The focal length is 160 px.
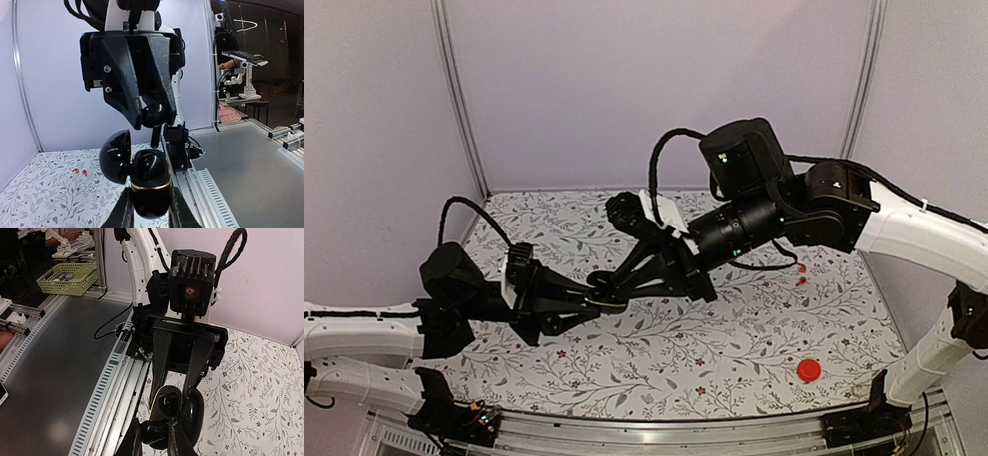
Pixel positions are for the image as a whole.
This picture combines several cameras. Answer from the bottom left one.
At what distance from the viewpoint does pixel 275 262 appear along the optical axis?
0.428 meters

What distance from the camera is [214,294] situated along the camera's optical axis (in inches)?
5.35

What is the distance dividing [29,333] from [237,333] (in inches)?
33.98

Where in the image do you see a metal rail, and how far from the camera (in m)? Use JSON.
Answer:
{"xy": [128, 384], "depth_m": 0.449}

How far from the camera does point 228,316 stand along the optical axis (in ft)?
2.204

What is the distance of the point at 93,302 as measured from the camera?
2.186 feet

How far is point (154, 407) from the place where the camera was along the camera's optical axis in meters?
0.116

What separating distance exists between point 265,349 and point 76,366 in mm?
734

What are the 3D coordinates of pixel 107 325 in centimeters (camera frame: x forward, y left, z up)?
(58.5, 16.5, 5.7)

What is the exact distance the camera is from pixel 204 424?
38.8cm

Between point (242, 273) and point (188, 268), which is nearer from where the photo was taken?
point (188, 268)

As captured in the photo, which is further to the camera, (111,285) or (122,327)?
(111,285)

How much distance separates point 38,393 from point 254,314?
0.882 metres

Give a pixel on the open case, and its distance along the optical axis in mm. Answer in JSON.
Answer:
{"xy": [171, 406], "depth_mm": 113}

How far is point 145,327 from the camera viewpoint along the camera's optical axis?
195mm

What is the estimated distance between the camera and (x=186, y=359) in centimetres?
19.0

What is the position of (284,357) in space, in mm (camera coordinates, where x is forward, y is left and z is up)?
(563, -595, -75)

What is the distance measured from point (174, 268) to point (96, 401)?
40.3cm

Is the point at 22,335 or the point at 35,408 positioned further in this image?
the point at 22,335
